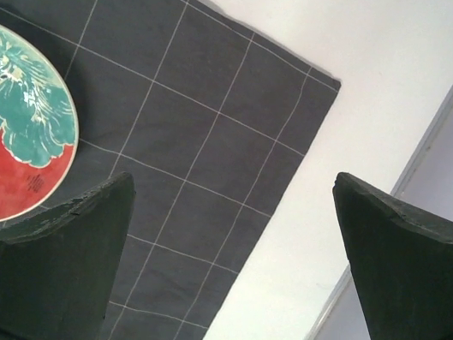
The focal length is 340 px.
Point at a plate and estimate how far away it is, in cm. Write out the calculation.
Position in the image: (18, 114)
Opposite edges: (19, 36), (19, 214)
Apparent span = 214 - 36 = 178 px
Physical span ≈ 19.0 cm
Depth = focal length * physical span / apparent span = 340 * 19.0 / 178 = 36.3 cm
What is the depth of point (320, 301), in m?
0.53
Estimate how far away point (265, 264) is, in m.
0.49
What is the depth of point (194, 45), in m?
0.39
